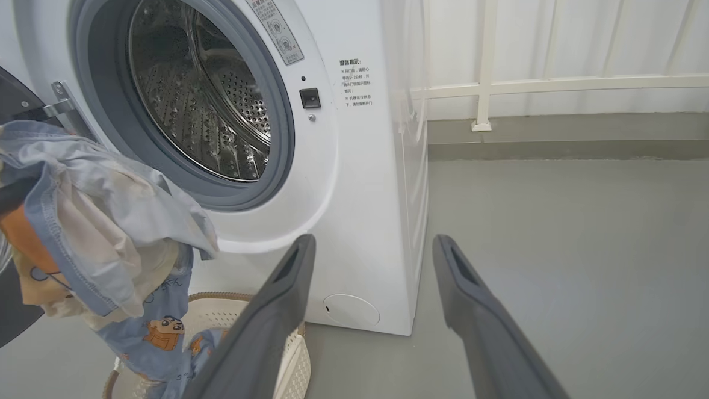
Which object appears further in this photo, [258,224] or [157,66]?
[157,66]

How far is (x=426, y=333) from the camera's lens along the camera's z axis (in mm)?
540

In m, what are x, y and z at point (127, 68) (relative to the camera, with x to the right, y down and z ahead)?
(-0.344, -0.198, 0.442)

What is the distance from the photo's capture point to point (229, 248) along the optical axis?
50.3 centimetres

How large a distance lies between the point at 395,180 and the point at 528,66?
90.6cm

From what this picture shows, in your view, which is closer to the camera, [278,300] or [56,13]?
[278,300]

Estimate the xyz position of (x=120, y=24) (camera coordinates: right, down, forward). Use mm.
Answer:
(-314, -234, 387)

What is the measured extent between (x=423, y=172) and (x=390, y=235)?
28.5 cm

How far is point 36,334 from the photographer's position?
708 mm

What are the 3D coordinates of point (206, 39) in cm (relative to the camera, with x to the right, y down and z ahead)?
(-32.0, -34.5, 63.3)

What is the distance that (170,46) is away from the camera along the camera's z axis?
0.579 metres

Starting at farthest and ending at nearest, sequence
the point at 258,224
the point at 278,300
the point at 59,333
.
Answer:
the point at 59,333
the point at 258,224
the point at 278,300

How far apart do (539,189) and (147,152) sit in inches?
37.01

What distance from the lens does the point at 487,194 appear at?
86.2cm

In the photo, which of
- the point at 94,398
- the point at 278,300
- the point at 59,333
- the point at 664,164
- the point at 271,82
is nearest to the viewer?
the point at 278,300

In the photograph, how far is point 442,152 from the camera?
1029mm

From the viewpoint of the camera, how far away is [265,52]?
0.311m

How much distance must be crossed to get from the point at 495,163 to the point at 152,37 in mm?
986

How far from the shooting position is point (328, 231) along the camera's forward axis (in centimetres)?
41.4

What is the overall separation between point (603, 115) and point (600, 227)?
1.982 ft

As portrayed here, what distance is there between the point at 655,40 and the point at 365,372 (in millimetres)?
1205

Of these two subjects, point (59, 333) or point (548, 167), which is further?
point (548, 167)

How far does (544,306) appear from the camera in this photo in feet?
1.774
